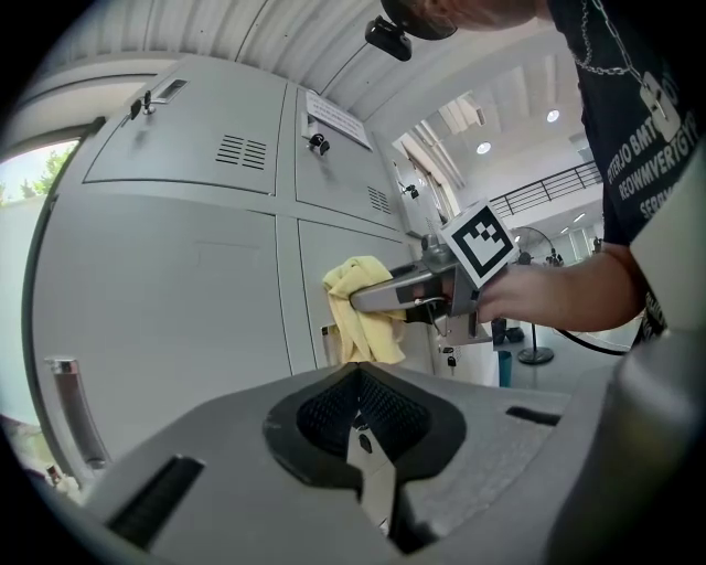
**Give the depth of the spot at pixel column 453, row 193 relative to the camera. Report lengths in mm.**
I'd estimate 4671 millimeters.

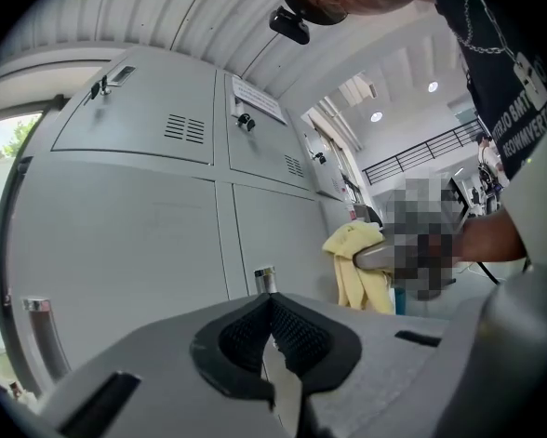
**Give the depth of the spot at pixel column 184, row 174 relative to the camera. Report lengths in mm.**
I'd estimate 177 millimeters.

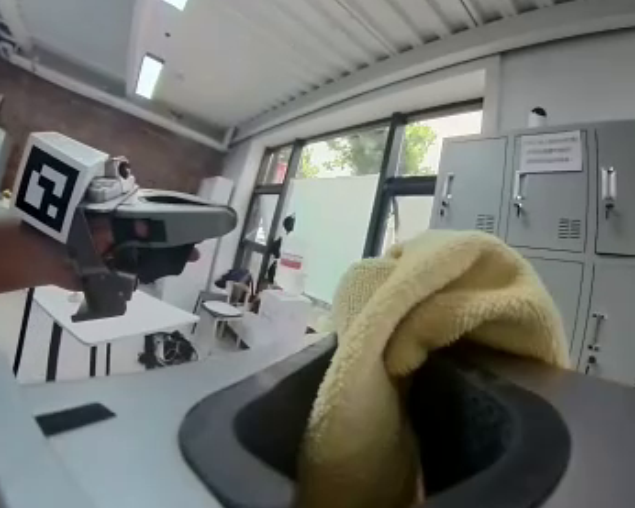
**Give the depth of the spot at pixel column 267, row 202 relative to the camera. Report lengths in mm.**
I'd estimate 4056 millimeters.

